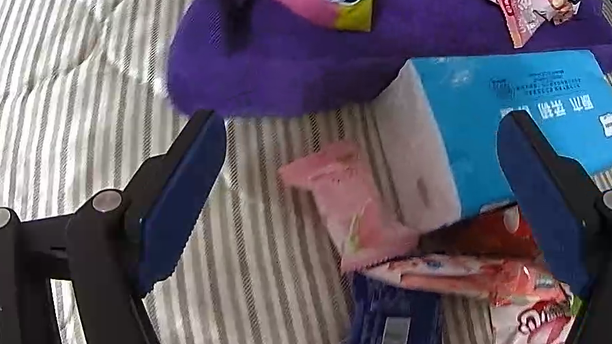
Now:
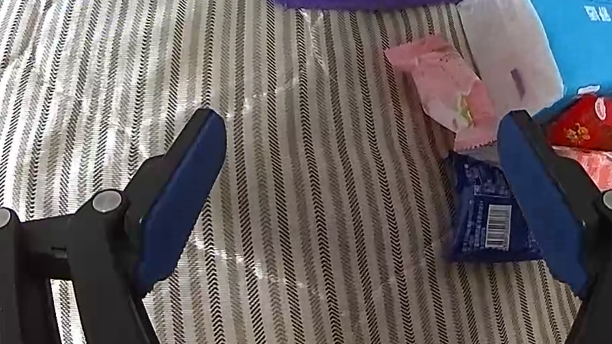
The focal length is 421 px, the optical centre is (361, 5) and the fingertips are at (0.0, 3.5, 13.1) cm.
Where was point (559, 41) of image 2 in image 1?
[460, 159]
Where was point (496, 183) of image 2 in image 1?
[395, 299]
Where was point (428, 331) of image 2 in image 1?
out of view
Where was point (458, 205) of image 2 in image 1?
[354, 316]
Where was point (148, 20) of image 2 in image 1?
[65, 131]
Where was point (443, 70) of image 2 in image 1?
[337, 189]
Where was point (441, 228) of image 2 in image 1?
[338, 335]
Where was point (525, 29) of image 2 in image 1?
[428, 142]
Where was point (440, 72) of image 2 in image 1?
[334, 191]
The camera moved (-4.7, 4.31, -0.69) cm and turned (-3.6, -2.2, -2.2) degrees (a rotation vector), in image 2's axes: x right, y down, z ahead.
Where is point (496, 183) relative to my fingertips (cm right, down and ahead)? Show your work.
Match in image 1: (395, 299)
Lens distortion: too large to triangulate
Depth by eye ≈ 17.5 cm
Right of the camera ≈ 6.3 cm
Down from the camera ≈ 8.3 cm
From the fingertips = (right, down, depth) - fingertips = (6.3, 8.3, 17.5) - (0.0, 3.5, 13.1) = (6.3, 4.8, 4.4) cm
Would closing now pinch that exact spot? no
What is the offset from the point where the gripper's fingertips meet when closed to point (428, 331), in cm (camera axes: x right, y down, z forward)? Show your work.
Match in image 1: out of view, so can't triangulate
Depth by eye ≈ 14.3 cm
Right of the camera ≈ 3.0 cm
Down from the camera ≈ 14.5 cm
From the fingertips = (right, down, depth) - fingertips = (3.0, 14.5, 14.3) - (0.0, 3.5, 13.1) = (3.0, 11.0, 1.2) cm
Would closing now pinch that exact spot? no
